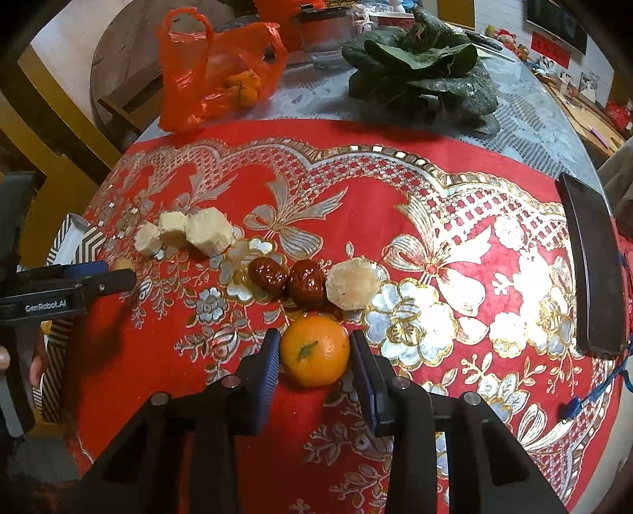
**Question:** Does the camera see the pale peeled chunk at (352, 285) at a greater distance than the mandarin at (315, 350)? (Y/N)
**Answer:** Y

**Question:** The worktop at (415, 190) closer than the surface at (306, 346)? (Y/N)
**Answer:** N

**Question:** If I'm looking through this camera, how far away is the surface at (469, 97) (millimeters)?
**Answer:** About 137 mm

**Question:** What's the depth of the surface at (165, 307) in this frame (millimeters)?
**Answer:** About 167 mm

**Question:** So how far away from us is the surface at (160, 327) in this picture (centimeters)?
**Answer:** About 16.2 cm

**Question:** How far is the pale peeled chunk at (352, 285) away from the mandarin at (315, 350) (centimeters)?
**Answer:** About 4.0 cm

